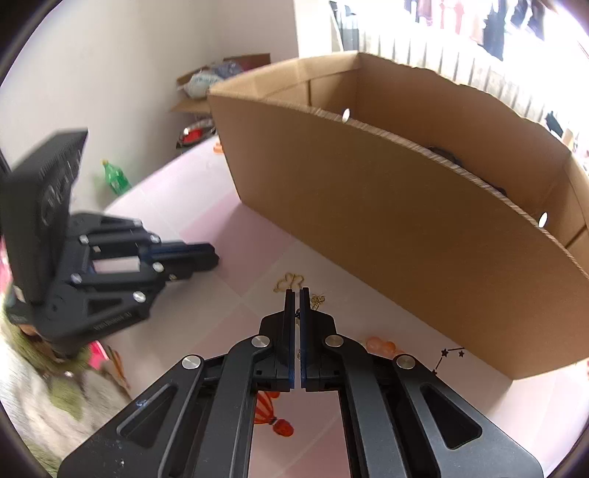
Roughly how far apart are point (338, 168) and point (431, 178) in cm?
4.3

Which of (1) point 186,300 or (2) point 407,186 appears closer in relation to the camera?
(2) point 407,186

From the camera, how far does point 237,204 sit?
7.81 inches

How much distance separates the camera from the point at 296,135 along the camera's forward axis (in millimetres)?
102

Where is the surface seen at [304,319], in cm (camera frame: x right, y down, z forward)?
(0.2, 3.4, 9.3)

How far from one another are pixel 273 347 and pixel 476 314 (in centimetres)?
10.8

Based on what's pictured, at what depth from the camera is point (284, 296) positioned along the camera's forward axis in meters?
0.146

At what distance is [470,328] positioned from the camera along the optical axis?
4.04 inches

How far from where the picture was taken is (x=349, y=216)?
0.389 feet

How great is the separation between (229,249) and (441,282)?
14.6cm

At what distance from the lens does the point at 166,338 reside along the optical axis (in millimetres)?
127

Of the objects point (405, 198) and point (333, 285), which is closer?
point (405, 198)

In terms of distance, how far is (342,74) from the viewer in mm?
206

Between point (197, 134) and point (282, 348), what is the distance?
1.059 metres

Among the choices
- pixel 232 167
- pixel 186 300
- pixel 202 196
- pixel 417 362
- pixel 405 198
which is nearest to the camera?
pixel 417 362

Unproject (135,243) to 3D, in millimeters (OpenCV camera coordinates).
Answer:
(-117, 2, 130)

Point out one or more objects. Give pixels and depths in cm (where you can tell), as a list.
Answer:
- open box (405, 206): 8.7 cm
- green bottle (116, 178)
- gold chain (317, 300)

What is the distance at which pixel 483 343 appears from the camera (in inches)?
3.97
